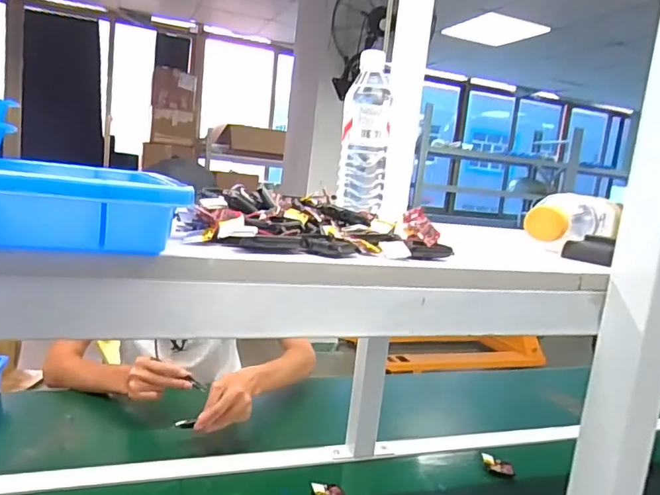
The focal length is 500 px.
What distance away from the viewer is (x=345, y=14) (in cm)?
242.1

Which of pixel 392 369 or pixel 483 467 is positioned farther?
pixel 392 369

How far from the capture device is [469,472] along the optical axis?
0.85 m

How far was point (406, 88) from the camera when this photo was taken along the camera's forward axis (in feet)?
2.60

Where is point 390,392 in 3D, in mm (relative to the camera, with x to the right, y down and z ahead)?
(298, 719, 2528)

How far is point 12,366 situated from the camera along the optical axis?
218.5cm

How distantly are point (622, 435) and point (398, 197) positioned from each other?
45.4 centimetres

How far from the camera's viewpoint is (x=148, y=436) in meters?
0.89

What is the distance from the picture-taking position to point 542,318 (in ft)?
1.43

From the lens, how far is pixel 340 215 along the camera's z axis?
430mm

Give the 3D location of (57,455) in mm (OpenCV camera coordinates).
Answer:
(-447, 342, 794)

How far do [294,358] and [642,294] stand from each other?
68.4 cm

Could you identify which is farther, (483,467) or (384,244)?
(483,467)

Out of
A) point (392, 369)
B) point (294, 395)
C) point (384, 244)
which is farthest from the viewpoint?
point (392, 369)

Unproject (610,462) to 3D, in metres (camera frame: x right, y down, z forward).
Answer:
(0.234, 0.181, 0.441)

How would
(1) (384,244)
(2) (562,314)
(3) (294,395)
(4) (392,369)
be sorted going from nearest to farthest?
(1) (384,244) < (2) (562,314) < (3) (294,395) < (4) (392,369)

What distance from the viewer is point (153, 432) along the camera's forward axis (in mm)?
889

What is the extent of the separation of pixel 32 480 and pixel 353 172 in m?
0.65

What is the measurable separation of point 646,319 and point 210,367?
0.93 metres

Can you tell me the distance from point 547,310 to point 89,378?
0.87 metres

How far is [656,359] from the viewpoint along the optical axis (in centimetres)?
42.8

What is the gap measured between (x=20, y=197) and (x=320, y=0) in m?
2.52

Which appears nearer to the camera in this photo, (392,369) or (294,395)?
(294,395)
